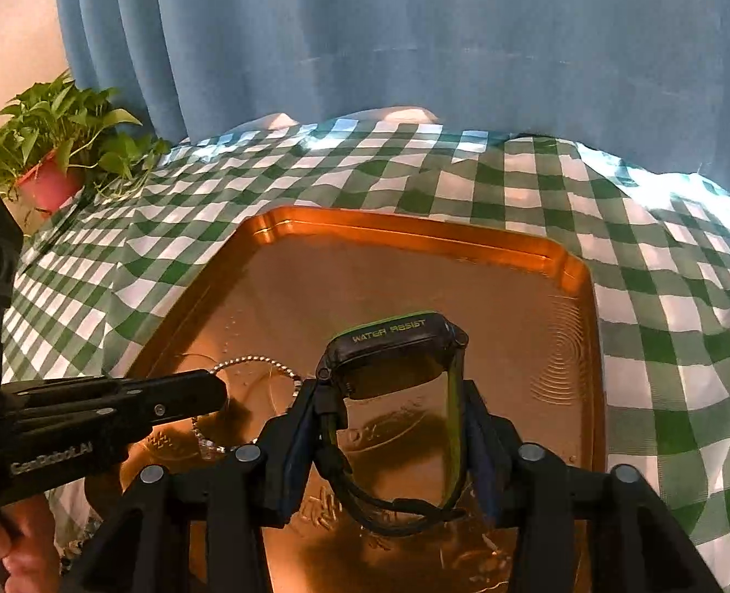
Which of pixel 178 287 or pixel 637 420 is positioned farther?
pixel 178 287

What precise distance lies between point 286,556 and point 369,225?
0.696 ft

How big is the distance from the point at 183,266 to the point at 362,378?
0.692 feet

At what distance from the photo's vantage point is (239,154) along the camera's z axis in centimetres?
42.7

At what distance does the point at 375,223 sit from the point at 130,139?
0.50 meters

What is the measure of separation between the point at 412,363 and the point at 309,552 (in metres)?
0.09

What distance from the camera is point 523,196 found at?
258mm

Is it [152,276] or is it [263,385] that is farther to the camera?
[152,276]

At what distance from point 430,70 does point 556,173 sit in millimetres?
191

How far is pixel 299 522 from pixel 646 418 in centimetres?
17.3

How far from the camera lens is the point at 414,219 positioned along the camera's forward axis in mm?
227

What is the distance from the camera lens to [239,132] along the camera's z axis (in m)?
0.48

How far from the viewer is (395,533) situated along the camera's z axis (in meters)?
0.09

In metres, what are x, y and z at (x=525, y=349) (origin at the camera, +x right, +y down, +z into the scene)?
(0.085, 0.028, 0.164)

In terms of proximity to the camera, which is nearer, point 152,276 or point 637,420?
point 637,420

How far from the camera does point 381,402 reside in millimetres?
156

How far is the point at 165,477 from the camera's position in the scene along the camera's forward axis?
0.211ft

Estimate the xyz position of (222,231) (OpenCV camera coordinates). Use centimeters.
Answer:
(-13.0, -5.8, 28.1)

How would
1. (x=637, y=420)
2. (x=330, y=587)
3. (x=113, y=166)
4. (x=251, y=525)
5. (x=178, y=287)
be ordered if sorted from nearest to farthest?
(x=251, y=525)
(x=330, y=587)
(x=637, y=420)
(x=178, y=287)
(x=113, y=166)

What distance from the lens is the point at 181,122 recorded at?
457 mm

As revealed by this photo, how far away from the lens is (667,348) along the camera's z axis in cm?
13.8

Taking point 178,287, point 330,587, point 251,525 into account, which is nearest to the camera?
point 251,525

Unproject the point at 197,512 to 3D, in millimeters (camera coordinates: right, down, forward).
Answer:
(-43, 53, 64)
